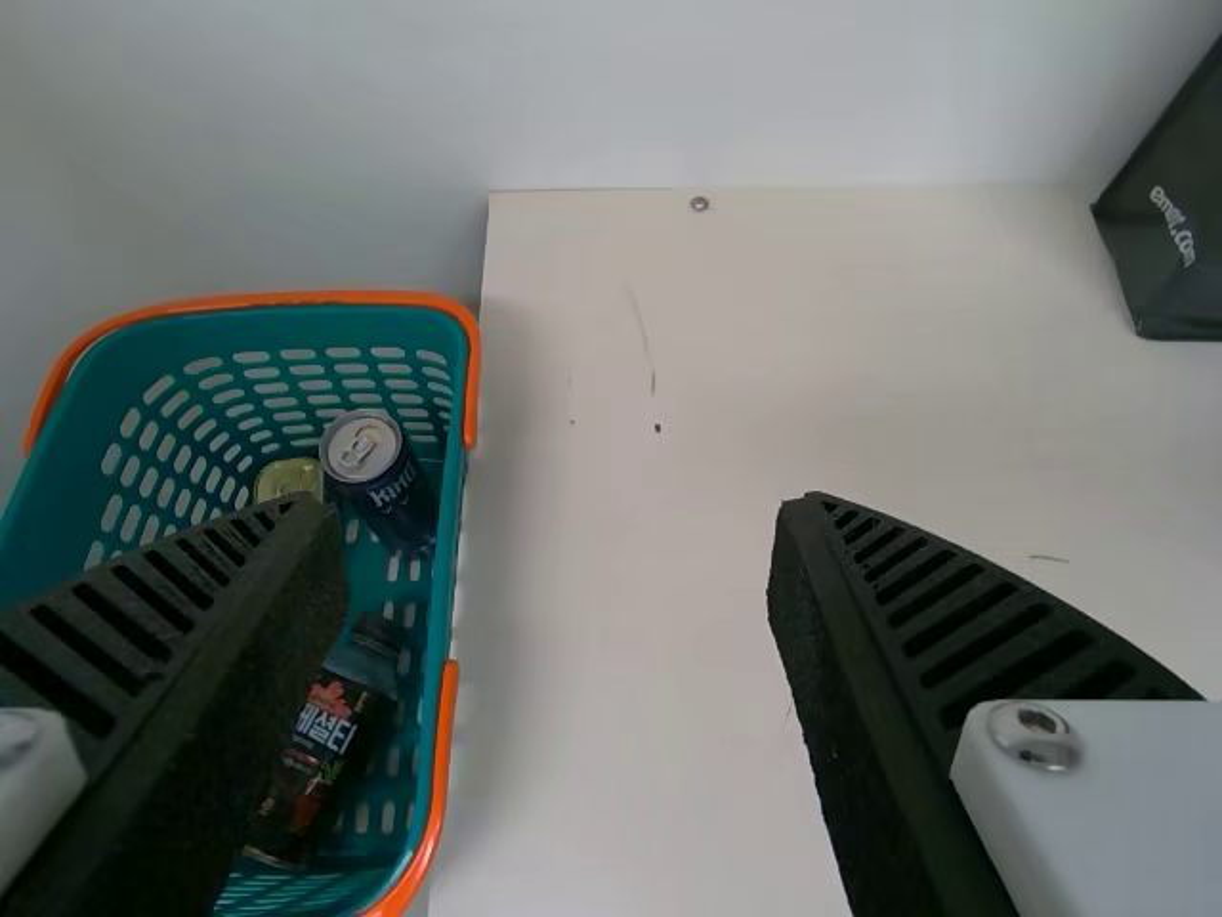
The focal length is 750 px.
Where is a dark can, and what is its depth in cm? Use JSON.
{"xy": [371, 463], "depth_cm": 48.6}
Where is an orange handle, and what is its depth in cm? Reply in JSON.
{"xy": [367, 297], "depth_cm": 50.6}
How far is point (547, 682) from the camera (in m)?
0.43
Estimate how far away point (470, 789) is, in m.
0.41
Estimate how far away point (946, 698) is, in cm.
7.6
